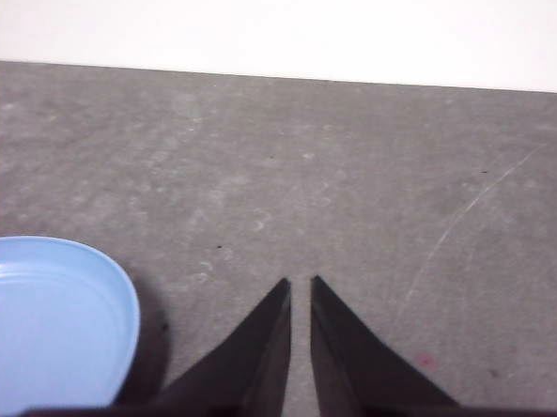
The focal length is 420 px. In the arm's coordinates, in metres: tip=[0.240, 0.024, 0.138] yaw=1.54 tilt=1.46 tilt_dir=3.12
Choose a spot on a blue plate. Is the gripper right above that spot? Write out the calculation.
Blue plate: pixel (47, 323)
Spot straight below the gripper: below the picture
Offset right in the picture ≈ -0.162 m
Offset up in the picture ≈ 0.100 m
Picture right, in the arm's axes = (cos(yaw), sin(yaw)) = (cos(1.54), sin(1.54)) = (0.031, 1.000)
Picture up, in the arm's axes = (-sin(yaw), cos(yaw)) = (-1.000, 0.031)
Move = offset right × picture right + offset up × picture up = -0.162 × (0.031, 1.000) + 0.100 × (-1.000, 0.031) = (-0.105, -0.159) m
Goal = tip + move = (0.240, 0.024) + (-0.105, -0.159) = (0.135, -0.135) m
Length of the move = √((-0.105)² + (-0.159)²) = 0.191 m
Lined up (within 0.02 m)? 0.191 ≥ 0.02, so no
